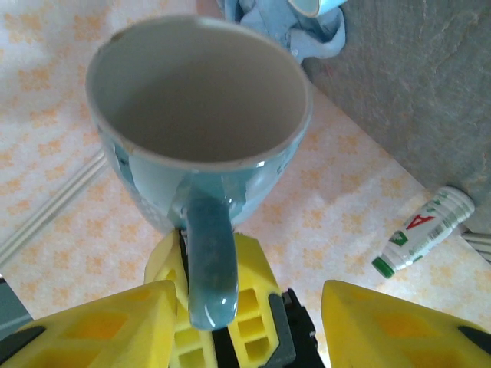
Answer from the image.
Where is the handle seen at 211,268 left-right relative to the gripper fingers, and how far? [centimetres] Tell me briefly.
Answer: That's 1.2 centimeters left.
